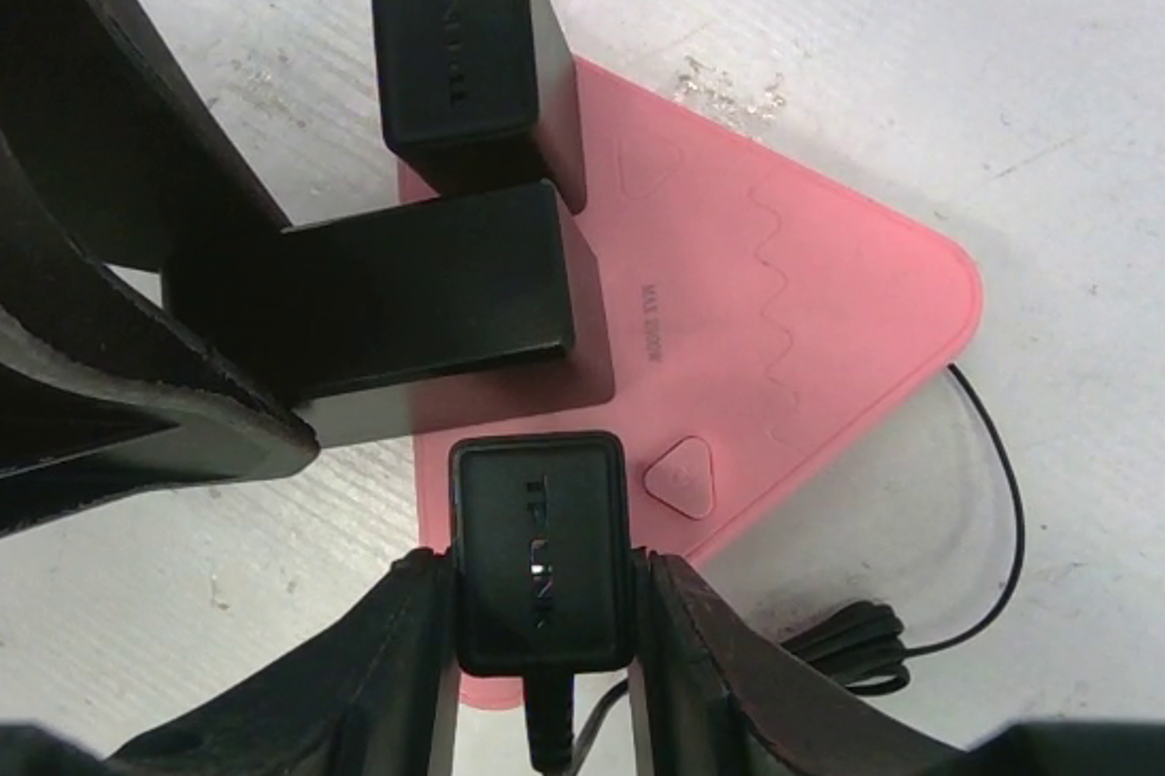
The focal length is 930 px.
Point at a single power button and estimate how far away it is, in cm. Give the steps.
Location: (683, 475)
Edge pixels: (663, 454), (713, 504)
Span in pixels = √((713 − 663)² + (504 − 454)²) = 71 px
True span ≈ 1.4 cm
Depth = focal length × true span / span in pixels = 930 × 1.4 / 71 = 18.3 cm
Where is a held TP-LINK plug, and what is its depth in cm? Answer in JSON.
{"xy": [541, 532], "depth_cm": 13.4}
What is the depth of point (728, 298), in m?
0.184
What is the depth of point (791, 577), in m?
0.234
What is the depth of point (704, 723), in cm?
8.1
